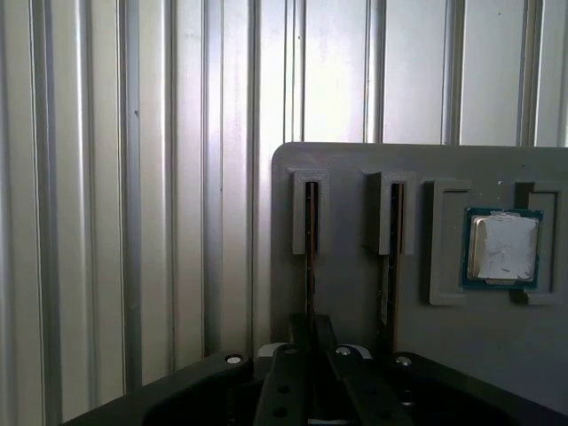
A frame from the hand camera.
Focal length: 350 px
1. Work out how far the spot at (354, 239) is from the camera's viewpoint. Use metres. Answer in JSON.
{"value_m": 0.164}
2. Work out how far the spot at (483, 390) is from the camera's viewpoint. Use metres. Answer in JSON.
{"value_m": 0.089}
3. Work out how far the spot at (208, 177) is from the camera's viewpoint. Use metres. Answer in JSON.
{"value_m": 0.170}
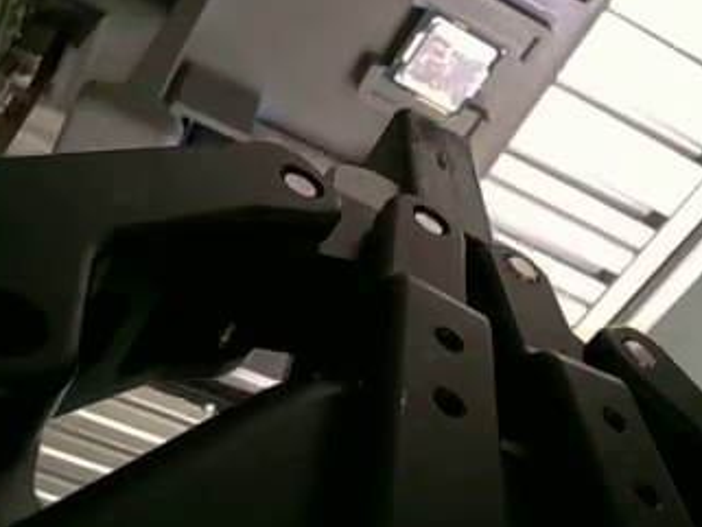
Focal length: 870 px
4. Work out how far the spot at (495, 112) is from the camera's viewpoint. Use metres. Answer in JSON.
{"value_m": 0.367}
5. Work out how far the spot at (609, 473) is from the camera's viewpoint. Use metres. Answer in JSON.
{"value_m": 0.082}
6. Work out how far the spot at (495, 36) is from the camera's viewpoint. Use metres. Answer in JSON.
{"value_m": 0.339}
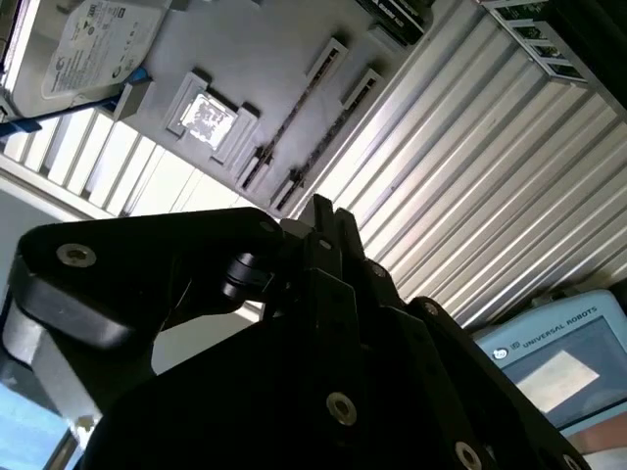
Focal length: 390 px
7. Work out how far the spot at (84, 383) is from the camera's viewpoint. Use metres. Answer in JSON.
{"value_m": 0.063}
8. Work out how far the spot at (489, 329) is from the camera's viewpoint. Use metres. Answer in JSON.
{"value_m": 0.425}
9. Work out how far the spot at (540, 356) is from the camera's viewpoint. Use metres. Answer in JSON.
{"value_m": 0.415}
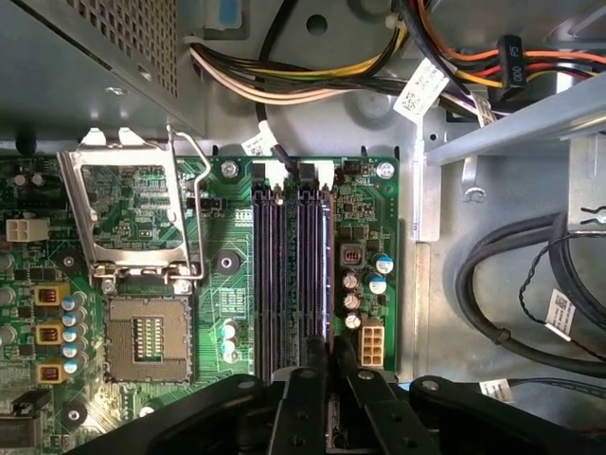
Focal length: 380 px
10. Work out how far the spot at (500, 221) is from the camera's viewpoint. Use metres. Answer in JSON.
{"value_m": 0.189}
11. Work out how far the spot at (507, 384) is from the camera's viewpoint. Use metres. Answer in JSON.
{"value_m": 0.176}
12. Work out how far the spot at (507, 203) is from the camera's viewpoint. Use metres. Answer in JSON.
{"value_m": 0.188}
